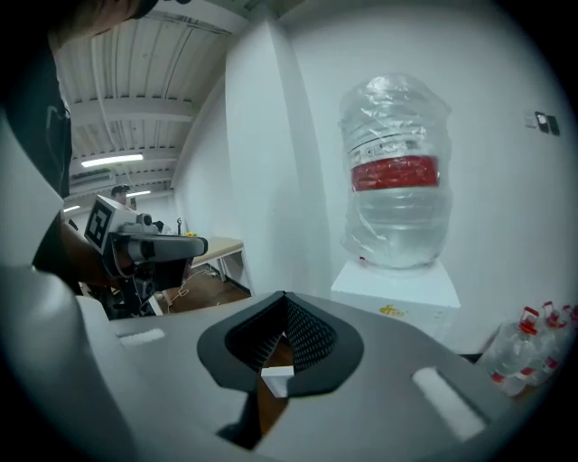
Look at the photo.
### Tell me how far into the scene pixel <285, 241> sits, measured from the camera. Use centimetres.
68.5 centimetres.

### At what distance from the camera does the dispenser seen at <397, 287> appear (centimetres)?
25.9 centimetres.

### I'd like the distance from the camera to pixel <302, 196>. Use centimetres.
58.1 centimetres.

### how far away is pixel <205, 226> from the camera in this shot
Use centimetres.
217.2 centimetres.

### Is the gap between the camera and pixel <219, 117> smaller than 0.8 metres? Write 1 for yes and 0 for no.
0

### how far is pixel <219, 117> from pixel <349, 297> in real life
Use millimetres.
2051 millimetres.

